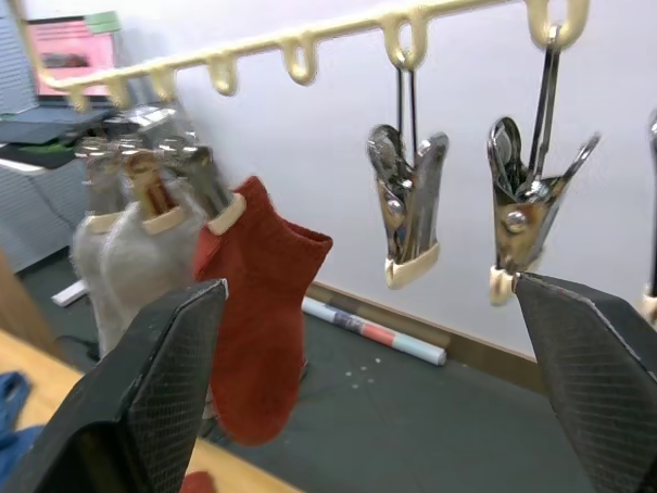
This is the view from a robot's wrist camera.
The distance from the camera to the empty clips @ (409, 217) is 15.9 cm.
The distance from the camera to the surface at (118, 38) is 112.1 cm.
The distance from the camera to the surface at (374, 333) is 124.3 cm.
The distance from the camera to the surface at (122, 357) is 6.8 cm.
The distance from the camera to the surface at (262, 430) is 29.8 cm.
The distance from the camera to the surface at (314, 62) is 16.3 cm.
